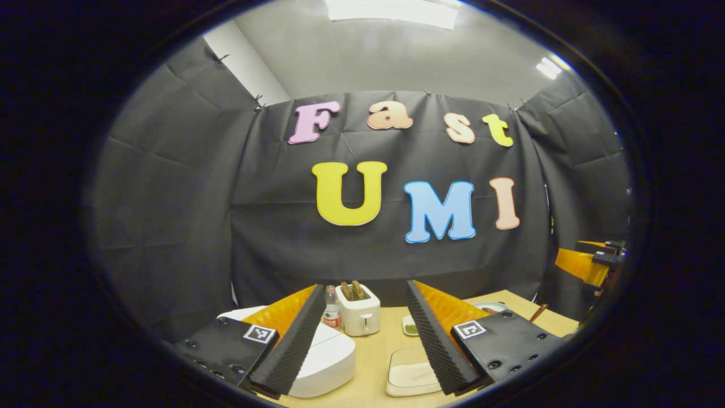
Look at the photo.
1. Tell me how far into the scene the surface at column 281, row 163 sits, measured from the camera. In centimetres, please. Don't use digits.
ninety-two centimetres
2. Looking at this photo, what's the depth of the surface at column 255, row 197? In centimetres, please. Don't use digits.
eighty-nine centimetres
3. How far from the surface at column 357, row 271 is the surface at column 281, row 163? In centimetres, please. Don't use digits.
seventy-seven centimetres
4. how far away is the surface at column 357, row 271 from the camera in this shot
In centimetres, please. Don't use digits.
seventy-eight centimetres
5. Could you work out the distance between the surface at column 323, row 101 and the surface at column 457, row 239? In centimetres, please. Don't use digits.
one hundred twenty-six centimetres
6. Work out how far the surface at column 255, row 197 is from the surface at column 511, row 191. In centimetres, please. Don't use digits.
one hundred forty-four centimetres
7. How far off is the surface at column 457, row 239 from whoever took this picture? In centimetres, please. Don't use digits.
seventy-six centimetres
